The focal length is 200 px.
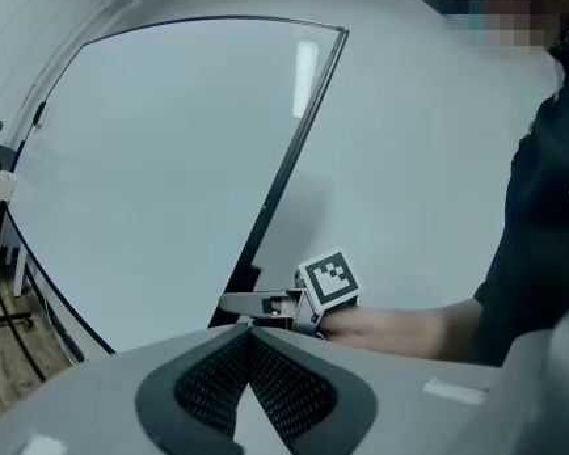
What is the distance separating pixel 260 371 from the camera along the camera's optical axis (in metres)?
0.09

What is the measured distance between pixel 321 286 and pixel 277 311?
0.07 meters

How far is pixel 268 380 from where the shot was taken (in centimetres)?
8.1

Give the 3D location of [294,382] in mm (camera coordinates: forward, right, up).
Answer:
(65, 6, -59)

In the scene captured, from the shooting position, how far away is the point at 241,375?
89mm

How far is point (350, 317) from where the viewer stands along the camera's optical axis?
0.22m

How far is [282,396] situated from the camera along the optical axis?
0.07 meters

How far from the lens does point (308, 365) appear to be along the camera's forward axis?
0.212ft

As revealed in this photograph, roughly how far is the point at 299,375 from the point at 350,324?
0.590 ft

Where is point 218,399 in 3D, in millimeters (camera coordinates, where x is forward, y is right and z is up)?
(68, -26, -77)

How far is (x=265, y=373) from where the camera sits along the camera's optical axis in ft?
0.27

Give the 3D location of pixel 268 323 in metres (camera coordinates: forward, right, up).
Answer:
(0.253, -0.019, -0.131)

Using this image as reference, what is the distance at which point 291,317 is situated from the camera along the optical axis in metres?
0.24

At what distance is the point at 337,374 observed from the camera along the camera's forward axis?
0.06 meters
